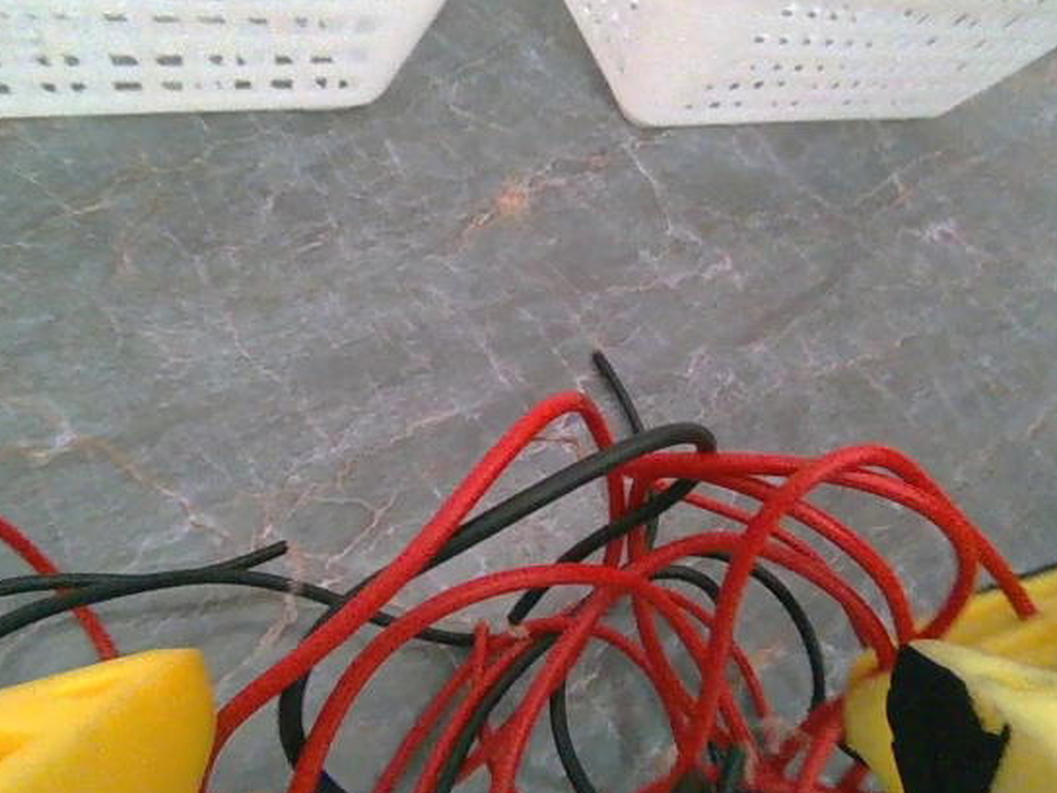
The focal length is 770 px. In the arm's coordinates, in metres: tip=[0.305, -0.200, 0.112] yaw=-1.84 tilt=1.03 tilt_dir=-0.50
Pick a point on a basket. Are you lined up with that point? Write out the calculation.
Basket: at (43, 22)
Spot straight below the gripper: (396, 760)
Gap right in the image ≈ -0.107 m
Gap up in the image ≈ 0.149 m
Image right, in the arm's axes = (cos(yaw), sin(yaw)) = (cos(-1.84), sin(-1.84)) = (-0.266, -0.964)
Image up, in the arm's axes = (-sin(yaw), cos(yaw)) = (0.964, -0.266)
Move = gap right · image right + gap up · image up = -0.107 · (-0.266, -0.964) + 0.149 · (0.964, -0.266) = (0.172, 0.064) m
Goal = tip + move = (0.305, -0.200) + (0.172, 0.064) = (0.477, -0.136) m
Length of the move = √(0.172² + 0.064²) = 0.184 m
Lined up (within 0.02 m)? 0.184 ≥ 0.02, so no
